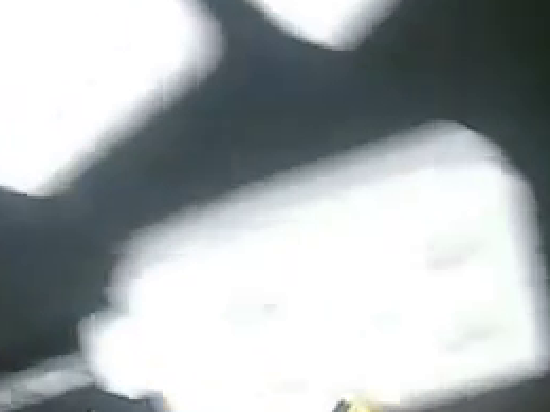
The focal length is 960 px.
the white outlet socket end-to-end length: 66 mm
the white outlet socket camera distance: 137 mm
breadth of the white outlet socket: 35 mm
